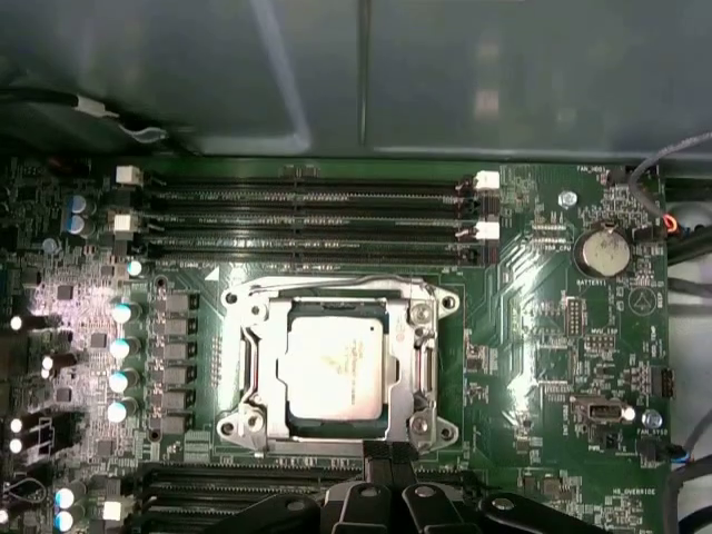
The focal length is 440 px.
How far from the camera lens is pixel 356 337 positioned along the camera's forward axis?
18.2cm

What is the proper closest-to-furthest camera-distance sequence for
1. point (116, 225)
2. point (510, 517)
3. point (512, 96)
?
point (510, 517) < point (512, 96) < point (116, 225)

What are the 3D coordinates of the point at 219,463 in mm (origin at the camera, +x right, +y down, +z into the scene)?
(-59, 82, 188)

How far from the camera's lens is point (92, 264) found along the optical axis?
0.637 ft

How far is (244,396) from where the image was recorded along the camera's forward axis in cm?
18.5

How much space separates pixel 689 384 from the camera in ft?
0.660

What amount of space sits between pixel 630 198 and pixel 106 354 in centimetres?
24.1

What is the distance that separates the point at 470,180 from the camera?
182mm

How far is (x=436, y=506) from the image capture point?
9.7cm

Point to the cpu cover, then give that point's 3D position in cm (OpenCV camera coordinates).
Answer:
(423, 356), at (2.8, 3.5, 18.4)

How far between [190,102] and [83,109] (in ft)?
0.122

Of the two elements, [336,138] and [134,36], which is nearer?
[134,36]

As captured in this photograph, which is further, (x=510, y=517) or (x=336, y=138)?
(x=336, y=138)

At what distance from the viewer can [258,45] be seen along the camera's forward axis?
116 mm

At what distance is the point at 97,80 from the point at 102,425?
5.53 inches

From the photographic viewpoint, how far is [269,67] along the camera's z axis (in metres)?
0.127

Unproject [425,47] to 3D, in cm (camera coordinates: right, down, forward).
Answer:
(1.8, -5.8, 11.3)

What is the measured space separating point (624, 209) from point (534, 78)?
98 mm

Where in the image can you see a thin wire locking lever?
(335, 284)
